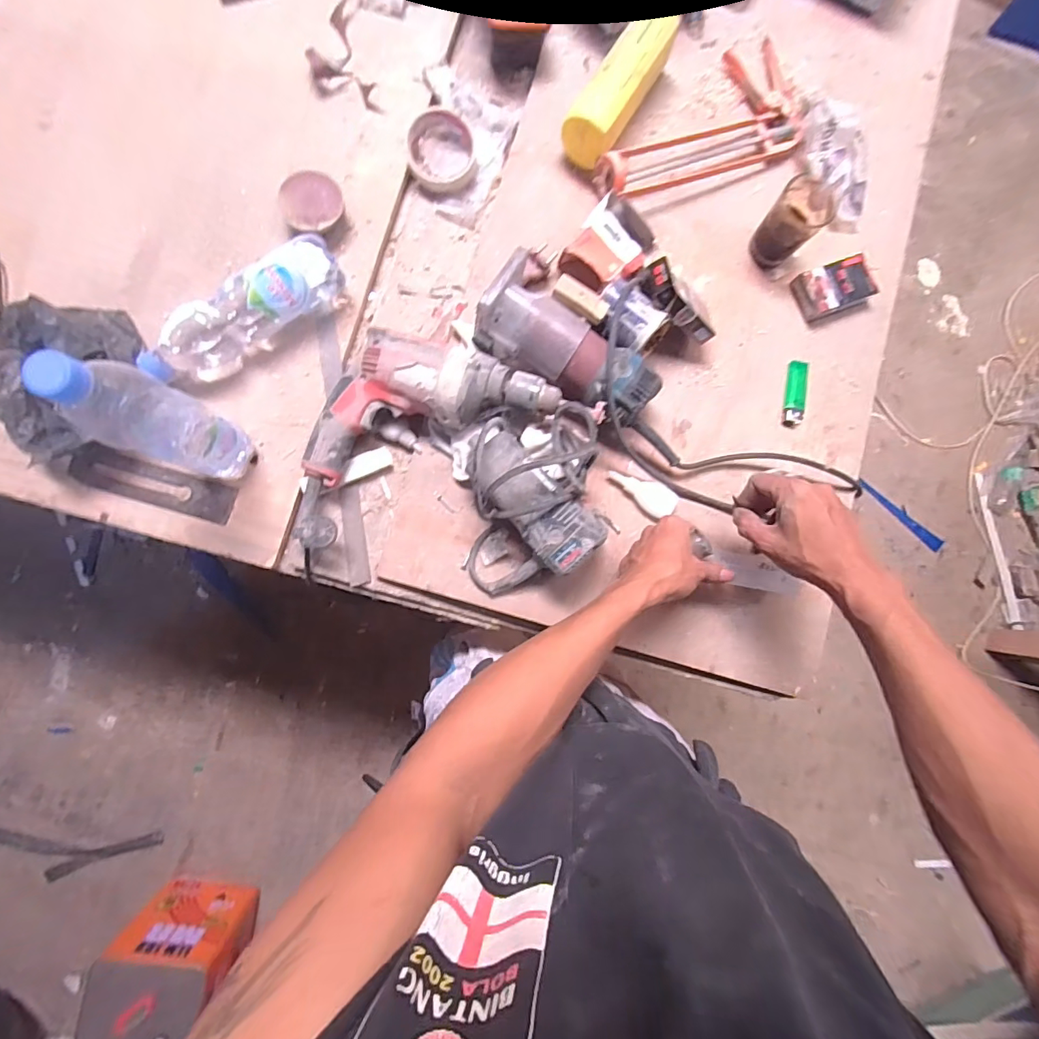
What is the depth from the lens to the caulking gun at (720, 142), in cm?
61.6
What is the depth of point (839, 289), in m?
0.61
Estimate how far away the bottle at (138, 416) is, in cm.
44.2
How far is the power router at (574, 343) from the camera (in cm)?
54.9
